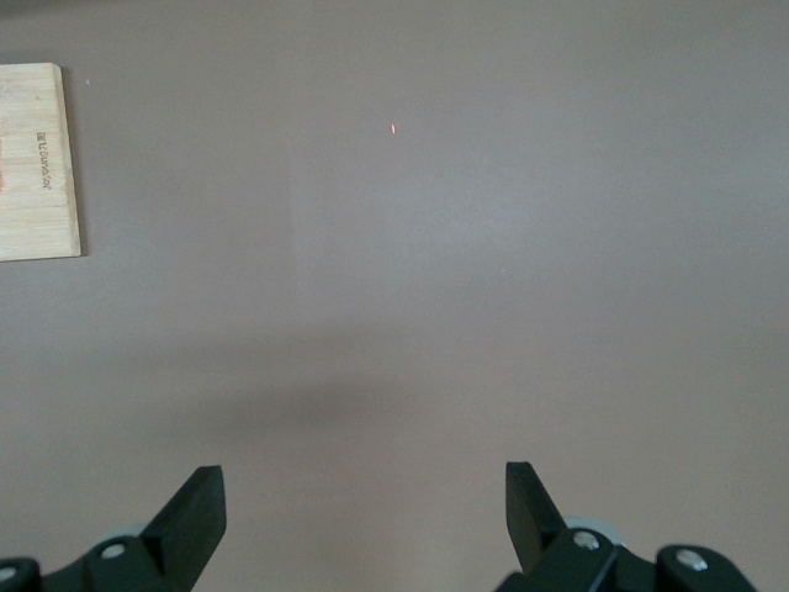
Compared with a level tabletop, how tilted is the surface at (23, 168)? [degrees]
5

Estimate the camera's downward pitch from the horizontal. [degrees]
86

